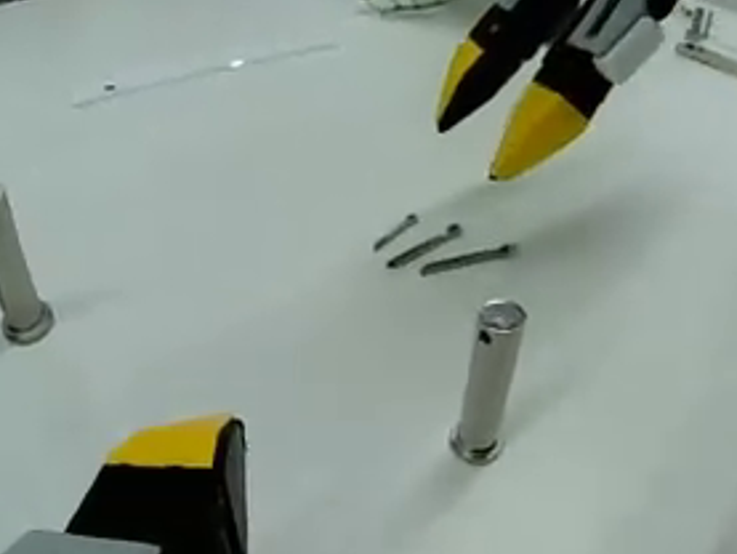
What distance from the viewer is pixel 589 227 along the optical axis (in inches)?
12.13

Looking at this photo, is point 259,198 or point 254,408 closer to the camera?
point 254,408

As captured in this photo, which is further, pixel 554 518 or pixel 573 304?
pixel 573 304

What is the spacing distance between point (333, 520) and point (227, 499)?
0.272 feet

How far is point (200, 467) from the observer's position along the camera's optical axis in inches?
3.75

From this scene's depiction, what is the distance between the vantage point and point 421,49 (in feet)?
1.909

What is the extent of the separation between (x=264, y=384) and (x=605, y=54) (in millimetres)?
192

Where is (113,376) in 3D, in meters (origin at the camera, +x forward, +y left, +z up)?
(0.206, 0.103, -0.042)

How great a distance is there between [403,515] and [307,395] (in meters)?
0.059

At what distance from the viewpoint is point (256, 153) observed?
0.359m

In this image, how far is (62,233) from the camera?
27.6 cm

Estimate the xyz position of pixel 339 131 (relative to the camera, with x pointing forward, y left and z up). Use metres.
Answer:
(0.394, 0.023, 0.102)

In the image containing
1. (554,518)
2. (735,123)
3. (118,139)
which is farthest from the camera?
(735,123)

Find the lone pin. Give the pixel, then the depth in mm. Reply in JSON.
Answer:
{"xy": [488, 379], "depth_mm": 165}

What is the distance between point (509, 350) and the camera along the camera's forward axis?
0.157 metres

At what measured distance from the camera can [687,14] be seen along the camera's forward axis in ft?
3.507

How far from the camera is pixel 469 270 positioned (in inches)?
10.75

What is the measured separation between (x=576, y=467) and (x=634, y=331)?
0.086m
